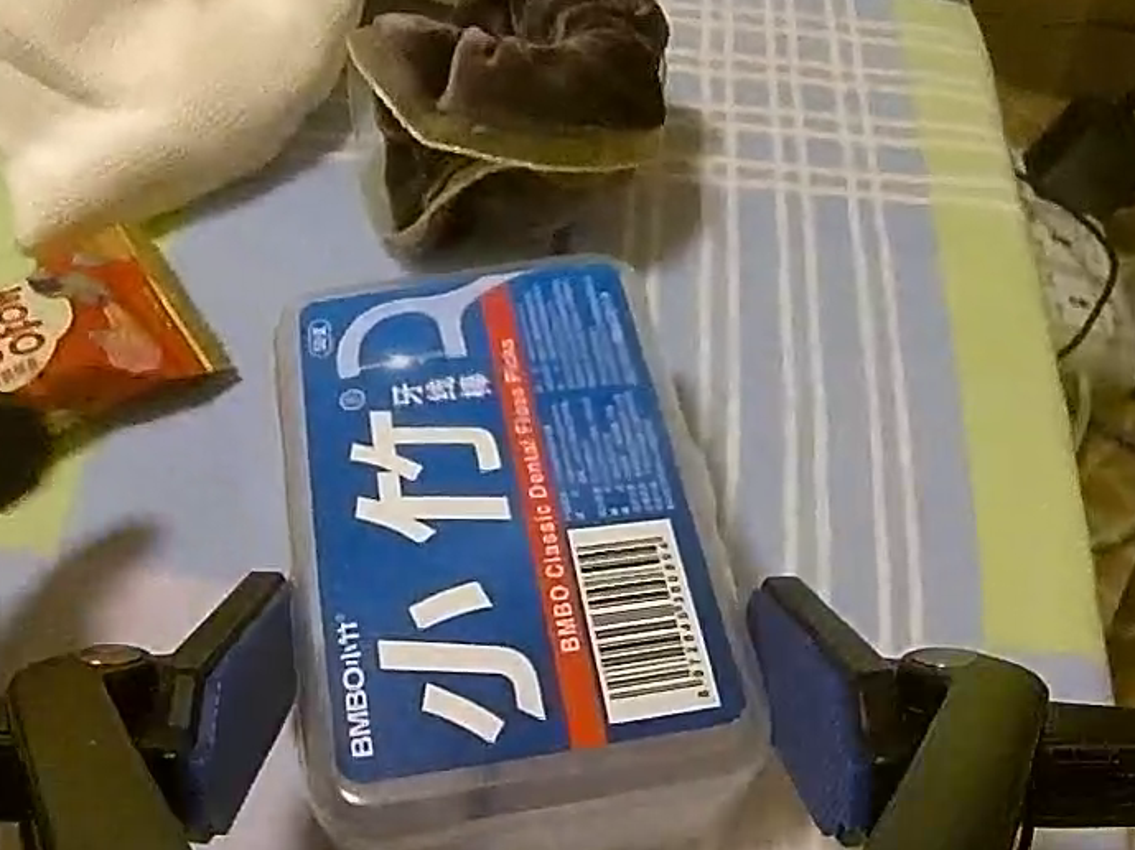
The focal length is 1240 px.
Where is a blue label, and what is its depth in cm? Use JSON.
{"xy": [514, 590], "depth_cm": 13.3}
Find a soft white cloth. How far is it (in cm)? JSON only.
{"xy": [149, 40], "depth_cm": 23.5}
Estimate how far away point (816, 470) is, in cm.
19.8
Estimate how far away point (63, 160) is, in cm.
22.7
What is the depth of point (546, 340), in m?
0.157
